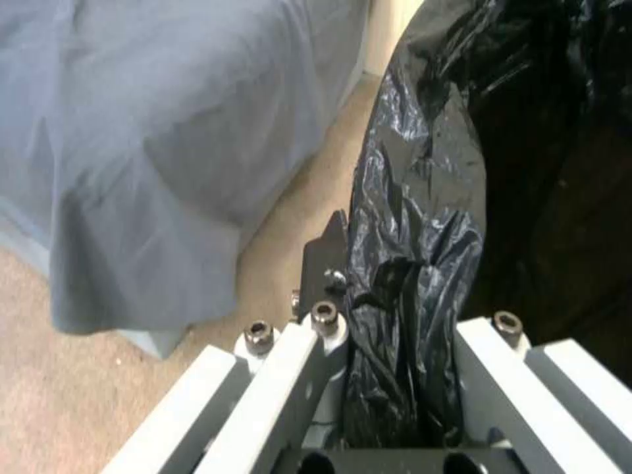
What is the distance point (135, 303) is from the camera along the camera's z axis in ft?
1.049

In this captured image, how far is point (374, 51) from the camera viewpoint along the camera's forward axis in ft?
2.820

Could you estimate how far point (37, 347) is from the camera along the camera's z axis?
0.466 meters

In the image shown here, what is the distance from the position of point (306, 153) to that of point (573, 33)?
0.395 meters

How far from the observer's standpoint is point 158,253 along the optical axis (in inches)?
11.77

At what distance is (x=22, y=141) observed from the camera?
0.257 metres

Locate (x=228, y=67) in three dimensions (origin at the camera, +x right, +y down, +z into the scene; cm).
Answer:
(-9.2, -13.9, 33.9)

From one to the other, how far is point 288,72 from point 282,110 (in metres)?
0.038

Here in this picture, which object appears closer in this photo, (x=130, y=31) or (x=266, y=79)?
(x=130, y=31)

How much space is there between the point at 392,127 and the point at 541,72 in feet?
0.339

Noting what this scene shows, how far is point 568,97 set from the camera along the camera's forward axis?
0.557 feet

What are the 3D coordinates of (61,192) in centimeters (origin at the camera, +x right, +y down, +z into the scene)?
(-19.6, -3.0, 24.8)

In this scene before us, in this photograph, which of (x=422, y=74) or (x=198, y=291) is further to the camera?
(x=198, y=291)

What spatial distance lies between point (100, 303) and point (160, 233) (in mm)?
83

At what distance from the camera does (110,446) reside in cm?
39.9

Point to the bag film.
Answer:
[409, 263]

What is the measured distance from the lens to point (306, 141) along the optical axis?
514 millimetres

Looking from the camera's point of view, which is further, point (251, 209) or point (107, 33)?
point (251, 209)
